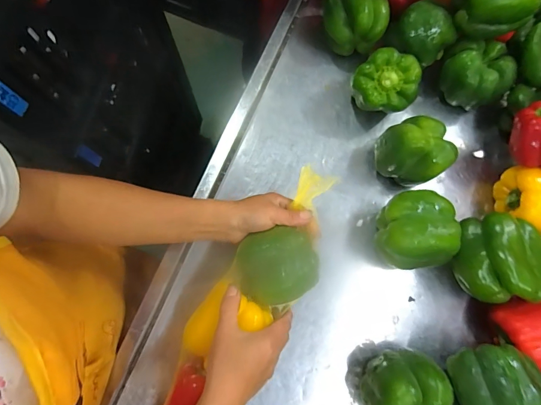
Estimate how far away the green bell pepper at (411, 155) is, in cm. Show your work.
Edge pixels: (373, 150), (458, 150)
Real size ≈ 12.3 cm
Apparent size = 458 - 373 = 85 px
Focal length ≈ 350 px
Depth = focal length × real size / apparent size = 350 × 12.3 / 85 = 50.6 cm
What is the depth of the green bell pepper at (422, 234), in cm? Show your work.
Edge pixels: (375, 229), (461, 229)
Real size ≈ 11.7 cm
Apparent size = 461 - 375 = 86 px
Depth = focal length × real size / apparent size = 350 × 11.7 / 86 = 47.6 cm
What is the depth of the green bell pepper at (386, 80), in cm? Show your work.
Edge pixels: (351, 79), (421, 79)
Real size ≈ 10.7 cm
Apparent size = 421 - 351 = 70 px
Depth = focal length × real size / apparent size = 350 × 10.7 / 70 = 53.5 cm
